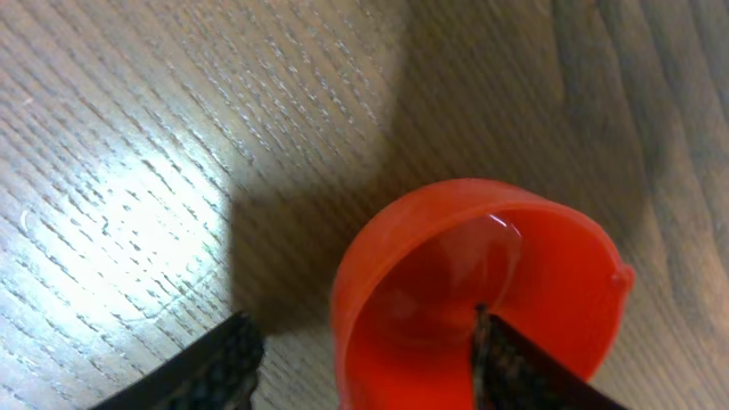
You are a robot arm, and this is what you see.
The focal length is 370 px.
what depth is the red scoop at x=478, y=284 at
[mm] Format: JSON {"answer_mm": 105}
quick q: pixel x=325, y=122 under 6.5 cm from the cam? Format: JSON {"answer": false}
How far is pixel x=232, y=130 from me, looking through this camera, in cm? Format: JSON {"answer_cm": 8.9}
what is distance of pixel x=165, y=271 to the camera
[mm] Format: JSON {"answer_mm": 93}
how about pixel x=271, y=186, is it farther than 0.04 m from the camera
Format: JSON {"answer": true}
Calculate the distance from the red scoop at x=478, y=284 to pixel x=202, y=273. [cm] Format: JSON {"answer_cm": 7.5}
